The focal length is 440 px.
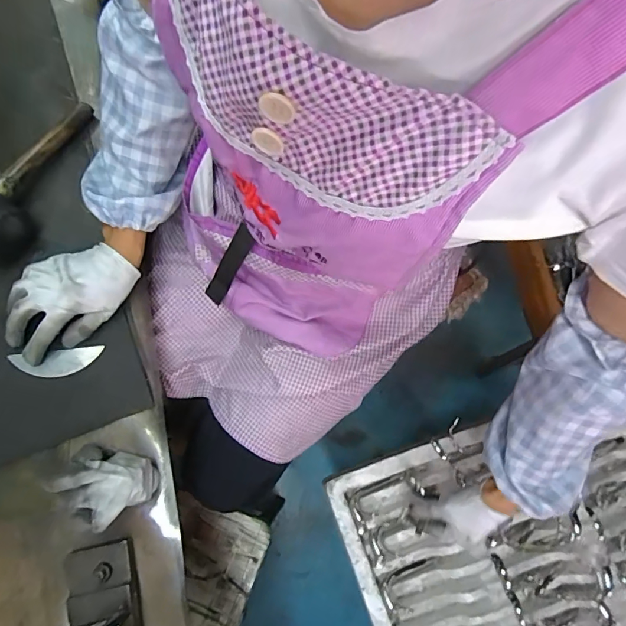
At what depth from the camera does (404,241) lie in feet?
0.920

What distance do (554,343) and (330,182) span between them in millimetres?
271

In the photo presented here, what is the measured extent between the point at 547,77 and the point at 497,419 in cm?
39.6

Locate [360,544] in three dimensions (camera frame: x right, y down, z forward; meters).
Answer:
(0.072, 0.358, 0.663)

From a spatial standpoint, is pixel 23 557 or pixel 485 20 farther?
pixel 23 557

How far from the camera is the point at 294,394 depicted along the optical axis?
55.2 cm

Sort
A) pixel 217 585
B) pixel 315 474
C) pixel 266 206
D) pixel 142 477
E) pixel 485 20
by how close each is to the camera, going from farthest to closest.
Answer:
pixel 315 474, pixel 217 585, pixel 142 477, pixel 266 206, pixel 485 20

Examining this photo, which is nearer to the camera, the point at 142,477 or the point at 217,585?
the point at 142,477

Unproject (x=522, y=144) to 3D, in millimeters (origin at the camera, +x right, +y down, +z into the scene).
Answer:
(94, -76, 215)

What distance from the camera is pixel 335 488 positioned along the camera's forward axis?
2.258 ft

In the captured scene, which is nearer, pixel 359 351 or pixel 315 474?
pixel 359 351

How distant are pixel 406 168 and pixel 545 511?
422 millimetres

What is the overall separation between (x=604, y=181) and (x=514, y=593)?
0.701 m

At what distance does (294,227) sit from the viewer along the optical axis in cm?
30.9

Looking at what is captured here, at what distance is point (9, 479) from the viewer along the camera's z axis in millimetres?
446

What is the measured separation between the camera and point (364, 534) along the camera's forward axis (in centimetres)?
69.4

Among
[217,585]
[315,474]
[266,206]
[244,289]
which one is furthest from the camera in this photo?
[315,474]

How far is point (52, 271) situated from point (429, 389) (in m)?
1.058

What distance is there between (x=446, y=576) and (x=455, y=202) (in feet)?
2.220

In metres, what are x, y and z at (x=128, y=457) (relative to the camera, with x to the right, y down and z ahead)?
(-0.190, 0.149, 0.429)

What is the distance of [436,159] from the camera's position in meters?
0.230

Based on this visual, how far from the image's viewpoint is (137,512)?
44.6cm

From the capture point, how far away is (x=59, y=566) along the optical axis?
1.381 feet
